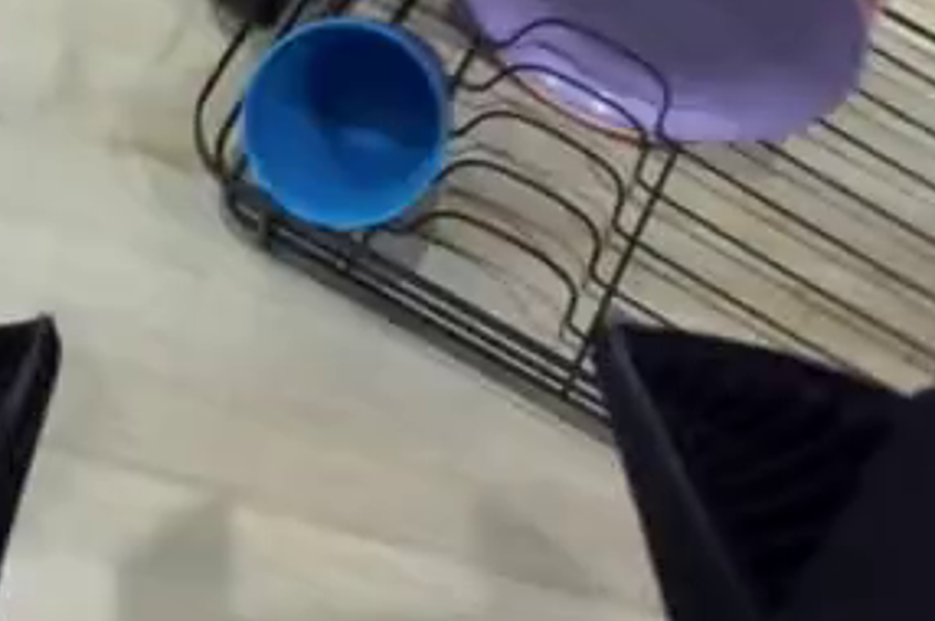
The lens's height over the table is 52cm.
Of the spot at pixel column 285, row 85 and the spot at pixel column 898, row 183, the spot at pixel column 285, row 85 is higher.
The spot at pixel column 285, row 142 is 9cm above the table.
